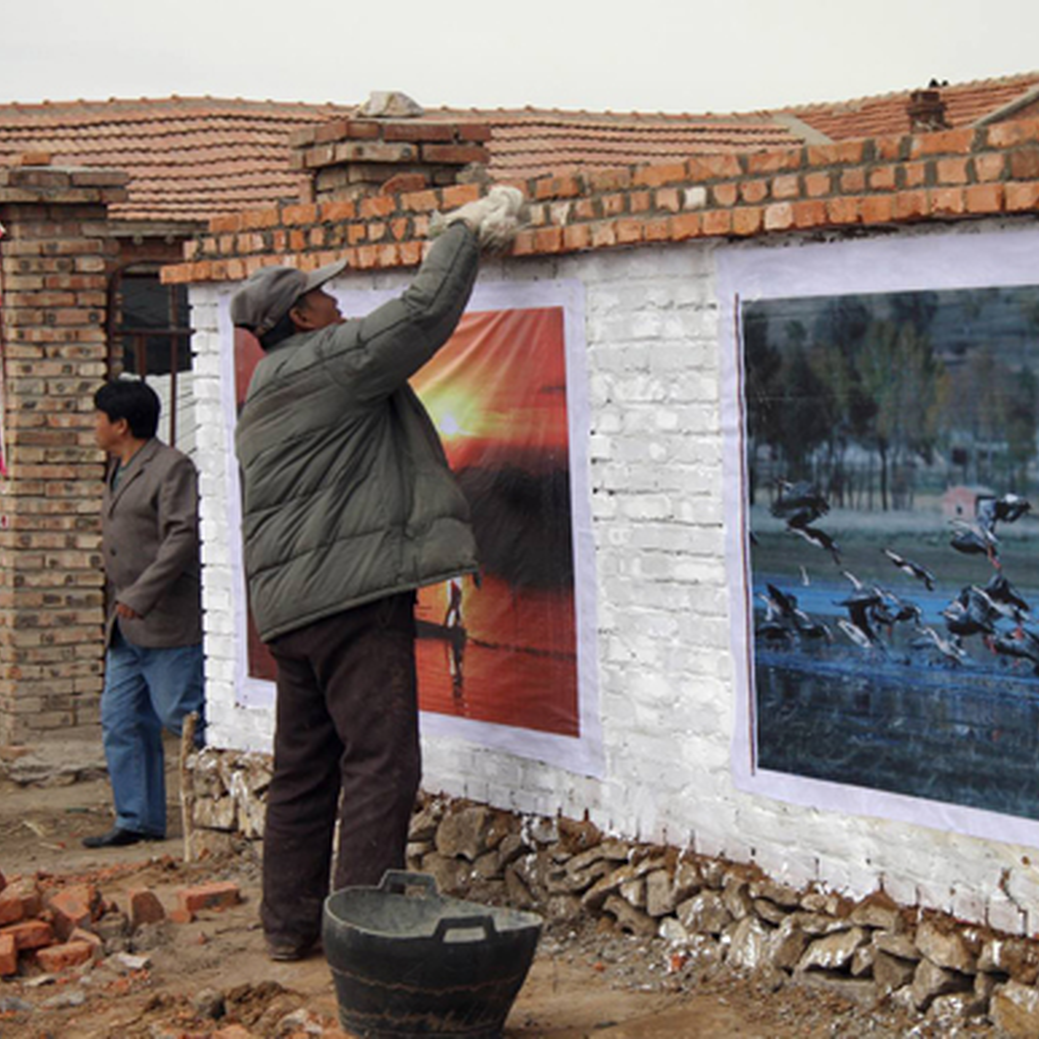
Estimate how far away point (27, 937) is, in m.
5.812
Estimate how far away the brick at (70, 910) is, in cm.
611.7
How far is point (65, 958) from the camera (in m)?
5.781
